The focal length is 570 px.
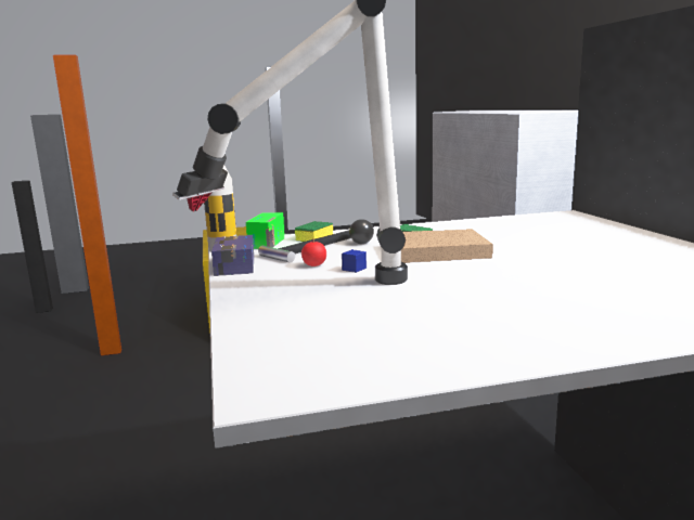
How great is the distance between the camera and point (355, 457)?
213.1cm

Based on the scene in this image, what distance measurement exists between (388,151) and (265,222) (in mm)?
483

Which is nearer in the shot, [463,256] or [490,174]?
[463,256]

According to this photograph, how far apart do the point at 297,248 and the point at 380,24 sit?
587 millimetres

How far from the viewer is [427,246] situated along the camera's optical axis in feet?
4.351

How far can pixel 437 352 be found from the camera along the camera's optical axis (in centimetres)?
85.0

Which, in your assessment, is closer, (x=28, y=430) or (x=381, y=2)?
(x=381, y=2)

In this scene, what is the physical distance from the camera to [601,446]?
1852 mm

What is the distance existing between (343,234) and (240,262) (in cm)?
36.5

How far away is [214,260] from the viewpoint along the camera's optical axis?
127.0 centimetres

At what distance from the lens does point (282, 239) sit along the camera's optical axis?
1597 mm

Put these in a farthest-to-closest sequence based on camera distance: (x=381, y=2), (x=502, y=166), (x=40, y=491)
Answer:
(x=502, y=166), (x=40, y=491), (x=381, y=2)

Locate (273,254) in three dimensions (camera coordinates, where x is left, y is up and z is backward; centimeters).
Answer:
(17.8, 1.5, -138.8)

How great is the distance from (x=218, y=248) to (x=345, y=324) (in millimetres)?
447

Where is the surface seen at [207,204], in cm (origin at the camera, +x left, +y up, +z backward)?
(35.7, 14.3, -146.0)

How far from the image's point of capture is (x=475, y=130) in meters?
2.578

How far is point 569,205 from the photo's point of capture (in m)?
2.355

